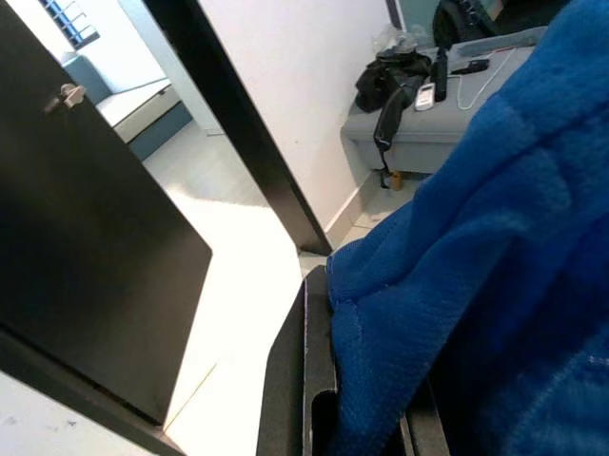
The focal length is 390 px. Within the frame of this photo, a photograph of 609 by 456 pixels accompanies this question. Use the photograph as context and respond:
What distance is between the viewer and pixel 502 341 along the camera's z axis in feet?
0.230

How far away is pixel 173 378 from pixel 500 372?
1.181 metres

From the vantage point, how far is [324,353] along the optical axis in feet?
0.229

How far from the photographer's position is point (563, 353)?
6.8 cm

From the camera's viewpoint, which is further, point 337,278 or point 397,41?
point 397,41

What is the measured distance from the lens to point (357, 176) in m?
1.287

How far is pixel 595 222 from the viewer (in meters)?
0.064

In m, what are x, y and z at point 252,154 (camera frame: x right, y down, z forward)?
(-0.149, -0.201, 1.073)

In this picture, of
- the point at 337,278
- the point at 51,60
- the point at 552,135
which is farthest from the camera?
the point at 51,60

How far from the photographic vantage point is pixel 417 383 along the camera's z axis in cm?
6.1

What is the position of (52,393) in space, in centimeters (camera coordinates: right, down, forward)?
(-51.7, 34.1, 78.4)

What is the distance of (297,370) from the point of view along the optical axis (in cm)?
6.9

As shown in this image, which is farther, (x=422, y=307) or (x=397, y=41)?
(x=397, y=41)

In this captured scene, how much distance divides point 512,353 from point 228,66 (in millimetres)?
954

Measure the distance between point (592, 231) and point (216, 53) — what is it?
37.44 inches

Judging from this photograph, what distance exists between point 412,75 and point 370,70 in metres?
0.120

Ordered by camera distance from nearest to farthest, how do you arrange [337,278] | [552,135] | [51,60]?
[552,135]
[337,278]
[51,60]

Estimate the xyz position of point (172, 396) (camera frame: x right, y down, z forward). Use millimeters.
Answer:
(-375, 477, 1079)

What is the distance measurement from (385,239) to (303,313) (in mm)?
23

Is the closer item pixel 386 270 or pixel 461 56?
pixel 386 270

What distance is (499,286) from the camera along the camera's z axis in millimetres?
68

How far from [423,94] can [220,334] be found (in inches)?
35.92

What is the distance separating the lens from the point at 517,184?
0.060 meters
